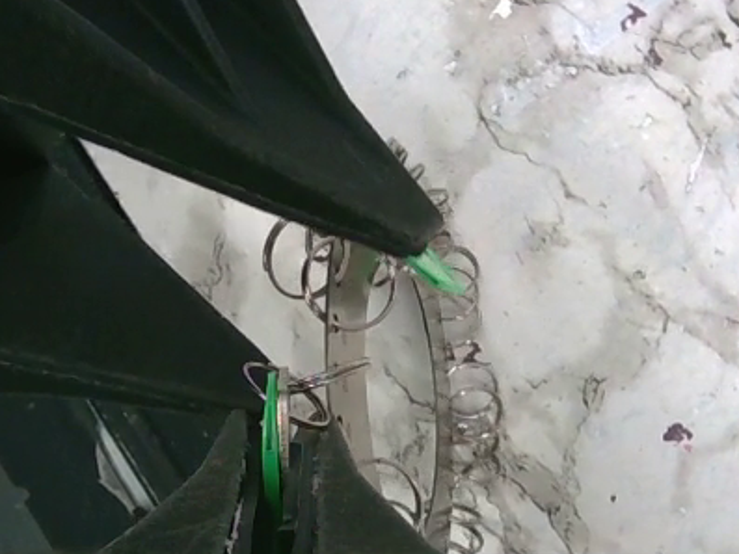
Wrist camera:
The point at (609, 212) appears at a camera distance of 28 centimetres.
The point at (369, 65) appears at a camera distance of 30 centimetres.
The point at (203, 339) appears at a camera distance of 15 centimetres.
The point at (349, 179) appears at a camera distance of 11 centimetres.
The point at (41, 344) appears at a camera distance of 13 centimetres.
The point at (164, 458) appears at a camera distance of 32 centimetres.
